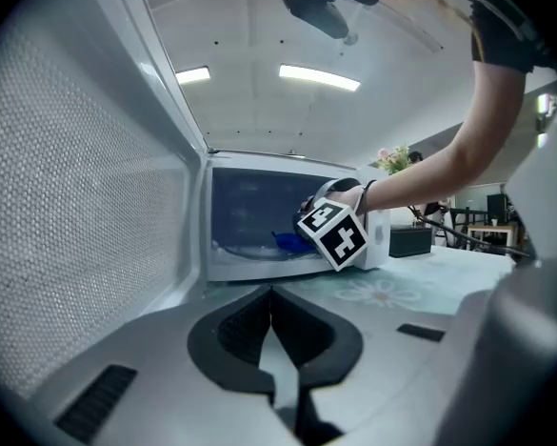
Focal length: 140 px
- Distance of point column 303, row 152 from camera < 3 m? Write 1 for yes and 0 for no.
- 0
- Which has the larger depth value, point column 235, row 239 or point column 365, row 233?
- I think point column 235, row 239.
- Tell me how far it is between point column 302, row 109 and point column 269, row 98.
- I get 0.941 m.
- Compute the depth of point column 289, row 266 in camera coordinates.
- Looks like 0.295 m.
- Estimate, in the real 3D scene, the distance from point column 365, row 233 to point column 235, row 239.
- Straight line: 0.288 m.
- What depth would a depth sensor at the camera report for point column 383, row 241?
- The camera is 0.320 m from point column 383, row 241.
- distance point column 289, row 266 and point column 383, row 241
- About 0.244 m, straight-line.
